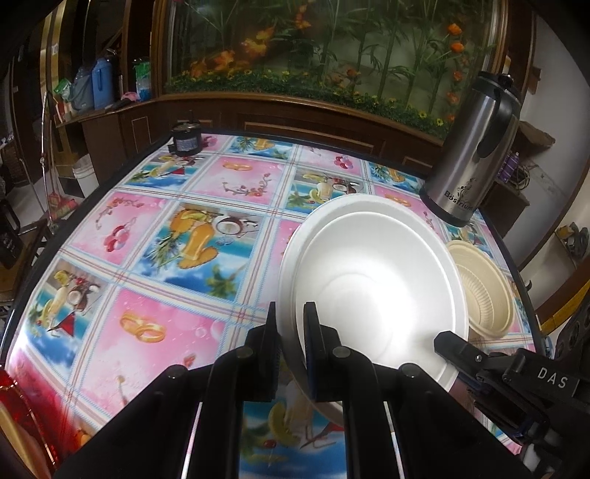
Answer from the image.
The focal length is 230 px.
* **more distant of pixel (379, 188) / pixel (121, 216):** Pixel (379, 188)
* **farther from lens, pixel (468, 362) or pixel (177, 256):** Pixel (177, 256)
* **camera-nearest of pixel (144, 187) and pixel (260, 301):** Pixel (260, 301)
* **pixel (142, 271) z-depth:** 20.9 centimetres
